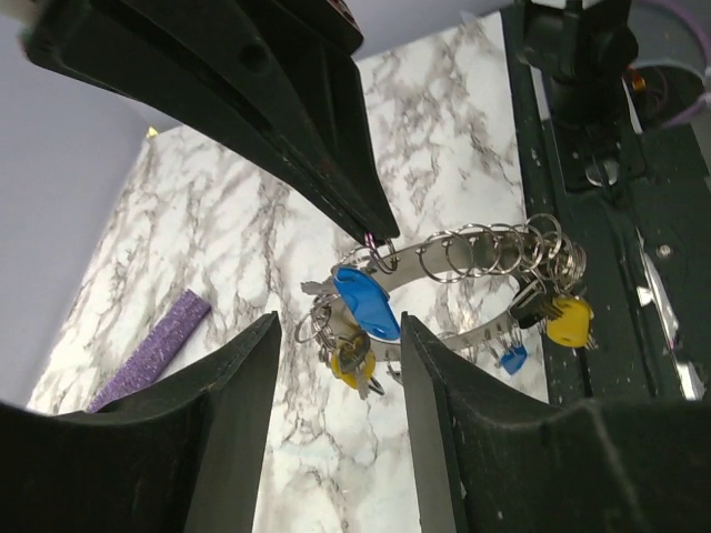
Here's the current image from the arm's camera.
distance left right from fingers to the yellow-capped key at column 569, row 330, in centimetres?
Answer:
Right by 11.2 centimetres
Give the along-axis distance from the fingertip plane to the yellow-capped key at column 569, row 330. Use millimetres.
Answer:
35 millimetres
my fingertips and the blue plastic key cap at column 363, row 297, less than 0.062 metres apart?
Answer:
Yes
